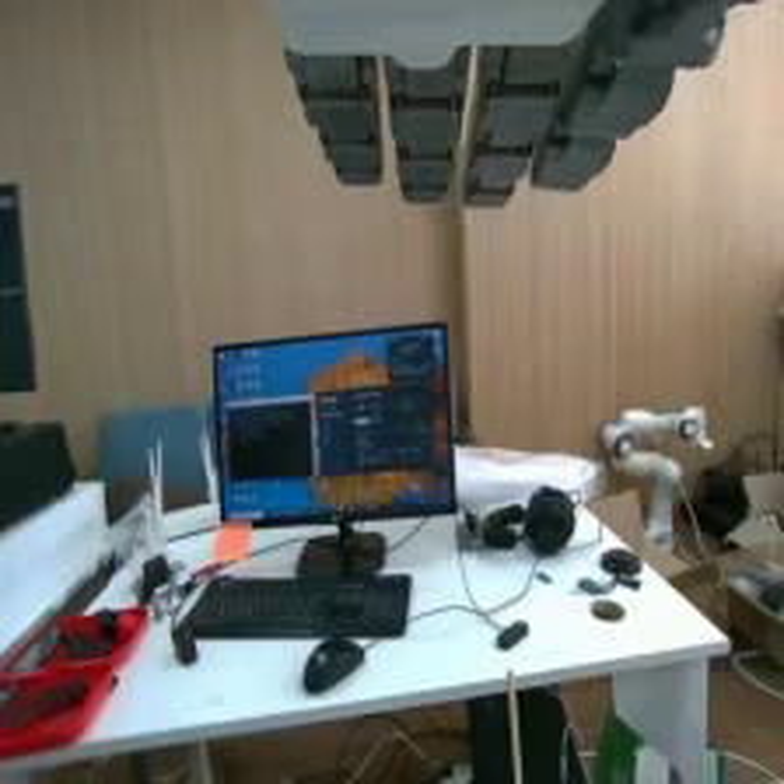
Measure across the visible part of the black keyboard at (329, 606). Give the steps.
Real size ≈ 43.1 cm
Opposite edges: (190, 610), (407, 605)
Size in pixels = √((407 - 190)² + (610 - 605)²) = 217 px
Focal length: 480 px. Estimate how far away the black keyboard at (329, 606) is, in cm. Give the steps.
Depth = focal length × real size / size in pixels = 480 × 43.1 / 217 = 95.3 cm
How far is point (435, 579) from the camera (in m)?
0.999
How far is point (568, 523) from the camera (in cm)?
102.4
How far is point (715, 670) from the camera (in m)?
1.809
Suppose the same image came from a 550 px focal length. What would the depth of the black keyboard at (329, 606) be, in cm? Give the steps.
Depth = focal length × real size / size in pixels = 550 × 43.1 / 217 = 109.2 cm
